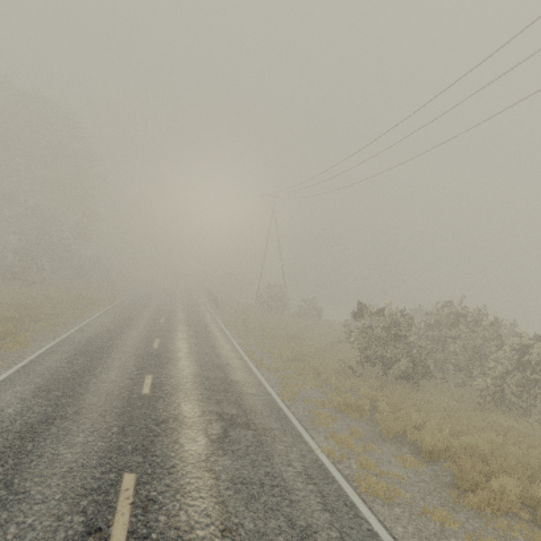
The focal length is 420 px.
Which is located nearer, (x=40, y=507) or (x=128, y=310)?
(x=40, y=507)

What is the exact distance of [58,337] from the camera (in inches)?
656

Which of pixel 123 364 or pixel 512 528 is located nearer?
pixel 512 528

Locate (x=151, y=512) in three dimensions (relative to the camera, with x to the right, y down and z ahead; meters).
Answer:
(-1.59, 3.23, 5.47)

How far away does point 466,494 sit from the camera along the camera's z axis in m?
7.65

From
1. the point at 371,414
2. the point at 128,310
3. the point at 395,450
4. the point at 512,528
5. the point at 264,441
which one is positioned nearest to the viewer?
the point at 512,528

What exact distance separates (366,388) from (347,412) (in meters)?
1.85

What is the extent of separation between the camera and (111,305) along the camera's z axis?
28.8 m

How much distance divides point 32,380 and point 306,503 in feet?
25.3

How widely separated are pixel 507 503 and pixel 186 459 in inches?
225

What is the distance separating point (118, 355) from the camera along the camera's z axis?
1400 cm

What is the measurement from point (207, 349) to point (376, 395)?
23.7 feet

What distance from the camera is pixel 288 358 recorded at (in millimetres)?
18740

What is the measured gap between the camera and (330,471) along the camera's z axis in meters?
7.74

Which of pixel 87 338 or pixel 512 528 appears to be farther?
pixel 87 338

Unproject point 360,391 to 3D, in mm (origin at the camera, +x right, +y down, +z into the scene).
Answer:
(3035, 4133, 14273)

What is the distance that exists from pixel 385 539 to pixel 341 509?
0.77 m

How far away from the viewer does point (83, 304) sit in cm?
2683

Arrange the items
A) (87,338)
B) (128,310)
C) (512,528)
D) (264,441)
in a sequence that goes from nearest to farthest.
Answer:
(512,528)
(264,441)
(87,338)
(128,310)
